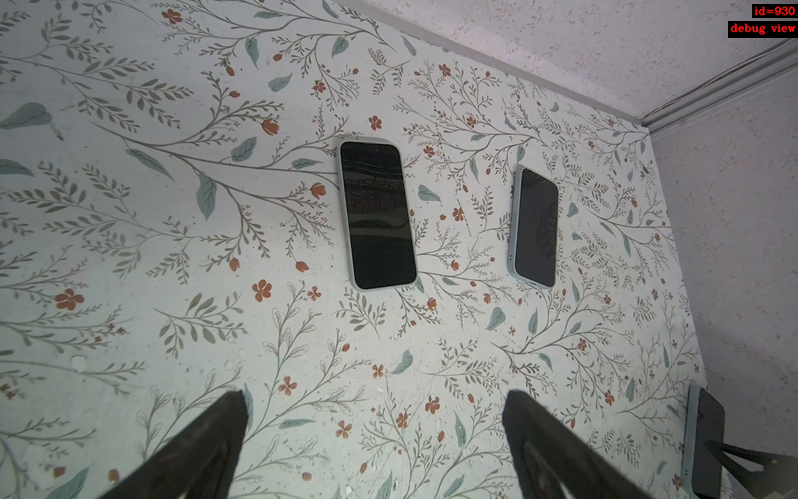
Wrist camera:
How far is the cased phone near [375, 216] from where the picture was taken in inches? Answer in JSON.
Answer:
{"value_in": 11.4}
